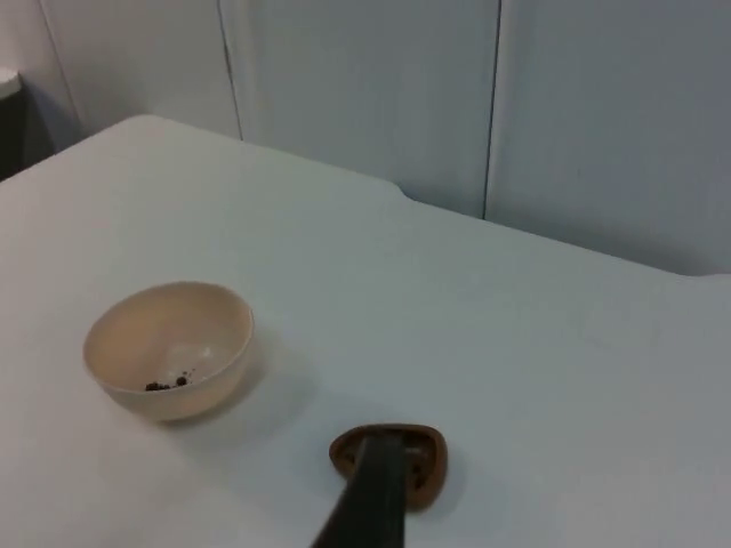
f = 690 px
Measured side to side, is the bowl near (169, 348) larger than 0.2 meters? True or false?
False.
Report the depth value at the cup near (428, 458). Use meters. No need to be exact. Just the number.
0.54
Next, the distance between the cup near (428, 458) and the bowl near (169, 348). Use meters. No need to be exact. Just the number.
0.28
